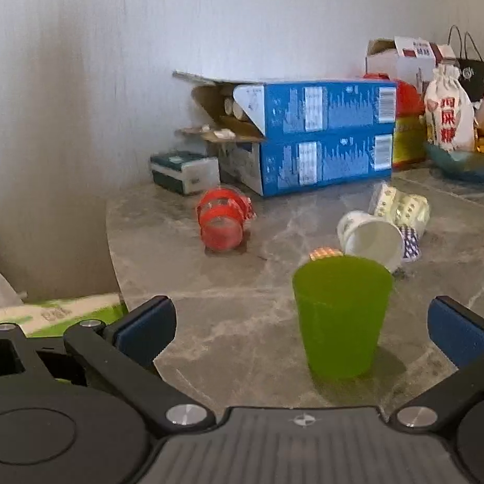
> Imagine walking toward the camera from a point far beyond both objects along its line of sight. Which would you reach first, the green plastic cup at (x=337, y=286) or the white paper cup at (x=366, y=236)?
The white paper cup.
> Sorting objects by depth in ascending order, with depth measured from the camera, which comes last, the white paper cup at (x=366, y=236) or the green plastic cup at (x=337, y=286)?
The white paper cup.
